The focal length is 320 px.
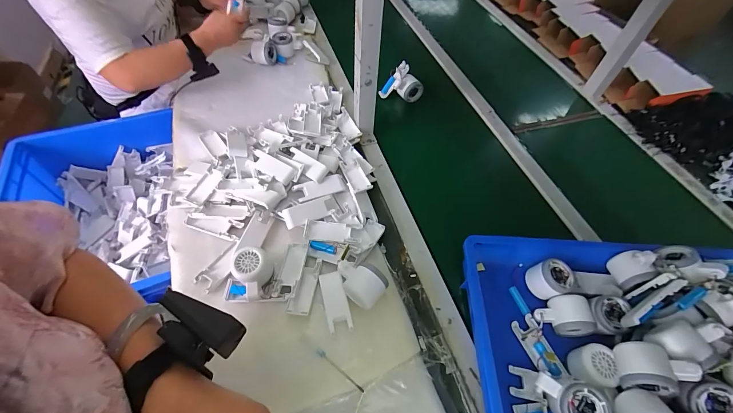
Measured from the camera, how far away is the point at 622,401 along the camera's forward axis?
1.378 feet

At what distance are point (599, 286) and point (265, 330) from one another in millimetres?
560

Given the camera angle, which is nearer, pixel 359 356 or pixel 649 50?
pixel 359 356

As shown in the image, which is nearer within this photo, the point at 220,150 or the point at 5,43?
the point at 220,150

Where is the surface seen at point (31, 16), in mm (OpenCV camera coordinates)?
(-1509, -854, 1433)

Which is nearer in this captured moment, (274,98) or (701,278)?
(701,278)

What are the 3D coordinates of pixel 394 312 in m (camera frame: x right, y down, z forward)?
(0.046, 0.174, 0.523)

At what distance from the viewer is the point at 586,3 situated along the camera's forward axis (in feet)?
3.886

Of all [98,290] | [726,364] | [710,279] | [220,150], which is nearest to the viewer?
[98,290]

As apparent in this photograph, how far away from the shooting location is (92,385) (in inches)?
8.31

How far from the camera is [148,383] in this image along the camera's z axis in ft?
0.763

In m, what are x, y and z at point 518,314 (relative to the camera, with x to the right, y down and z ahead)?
(0.253, 0.180, 0.529)

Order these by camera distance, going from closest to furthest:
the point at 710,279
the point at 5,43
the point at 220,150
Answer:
the point at 710,279
the point at 220,150
the point at 5,43

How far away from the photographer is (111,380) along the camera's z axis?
0.732 feet

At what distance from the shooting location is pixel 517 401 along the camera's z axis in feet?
1.500

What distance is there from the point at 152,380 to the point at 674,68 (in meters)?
1.377

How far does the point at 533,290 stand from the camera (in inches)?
21.70

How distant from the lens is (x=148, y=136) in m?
0.875

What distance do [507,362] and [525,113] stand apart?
83.1 centimetres

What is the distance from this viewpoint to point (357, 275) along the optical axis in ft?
1.657

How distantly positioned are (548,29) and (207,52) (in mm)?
1105

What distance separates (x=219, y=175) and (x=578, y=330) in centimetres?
68.6

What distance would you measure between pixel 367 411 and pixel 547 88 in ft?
3.370
